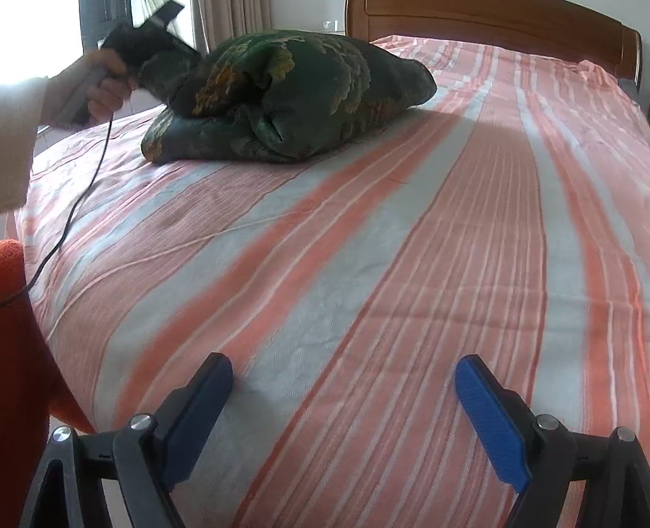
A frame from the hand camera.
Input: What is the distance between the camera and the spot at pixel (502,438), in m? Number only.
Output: 0.064
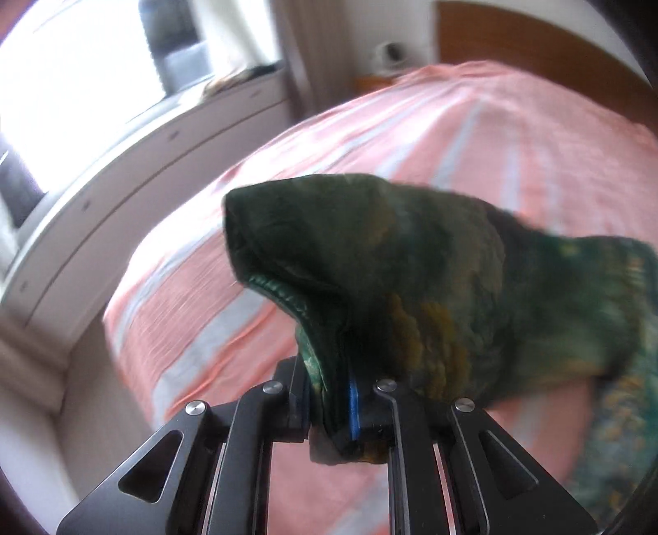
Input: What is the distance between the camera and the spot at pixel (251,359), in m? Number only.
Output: 0.183
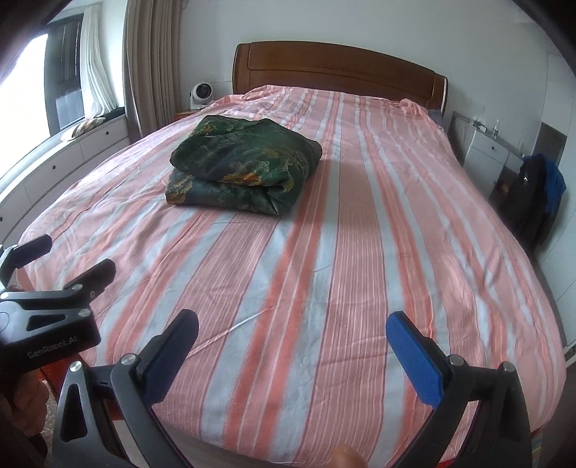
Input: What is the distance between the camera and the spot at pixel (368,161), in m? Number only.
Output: 0.622
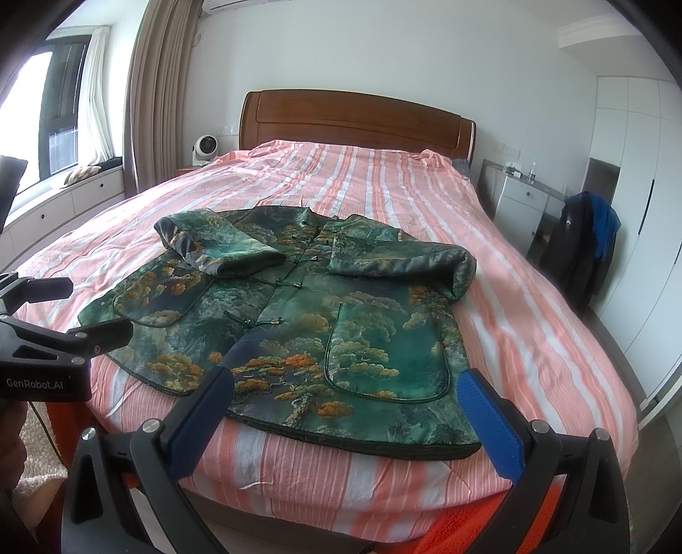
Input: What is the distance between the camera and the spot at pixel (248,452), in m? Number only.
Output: 0.195
